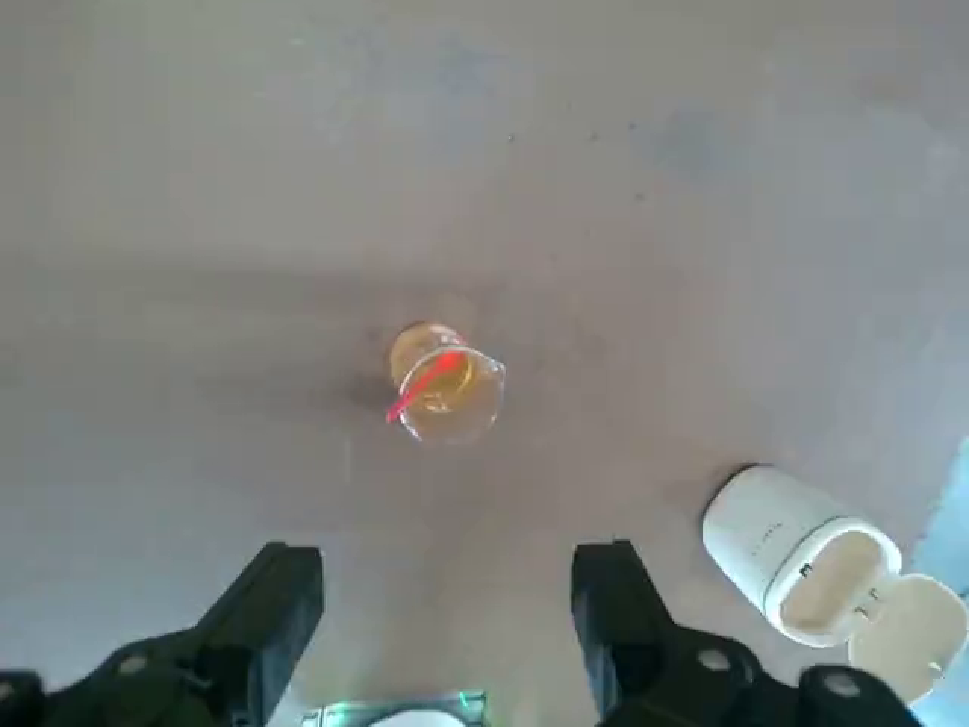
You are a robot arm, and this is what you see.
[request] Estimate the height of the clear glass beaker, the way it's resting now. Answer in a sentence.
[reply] It's 9.4 centimeters tall.
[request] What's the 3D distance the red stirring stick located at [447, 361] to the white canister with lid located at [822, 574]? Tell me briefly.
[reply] Around 42.2 centimeters.
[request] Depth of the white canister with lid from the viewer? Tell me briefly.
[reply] 56.2 centimeters.
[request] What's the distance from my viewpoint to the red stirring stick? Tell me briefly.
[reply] About 47.1 centimeters from the camera.
